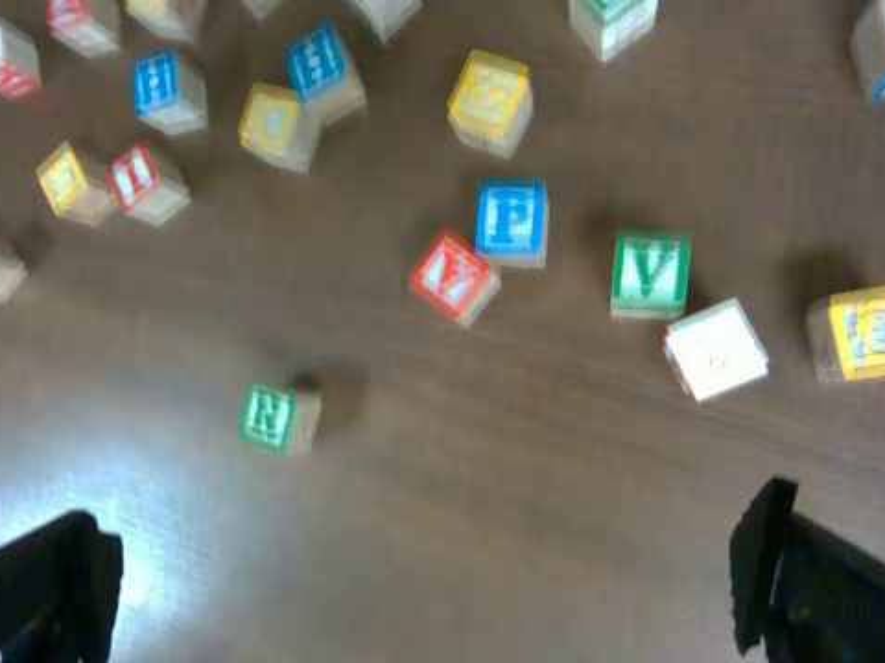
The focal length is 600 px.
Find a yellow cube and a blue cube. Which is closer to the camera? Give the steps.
Yellow cube: at (279, 126), depth ~ 32.7 cm
Blue cube: at (513, 201), depth ~ 28.2 cm
Compare the depths: 28.2 < 32.7
Closer to the camera: blue cube
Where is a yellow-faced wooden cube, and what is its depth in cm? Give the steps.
Location: (74, 174)
Opposite edges: (53, 211), (103, 162)
Apparent span = sqrt((103 - 53)**2 + (211 - 162)**2) = 70 px
True span ~ 4.6 cm
Distance = focal length * true span / apparent span = 600 * 4.6 / 70 = 39.4 cm
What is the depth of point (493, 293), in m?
0.308
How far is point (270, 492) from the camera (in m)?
0.343
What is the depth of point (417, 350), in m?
0.322
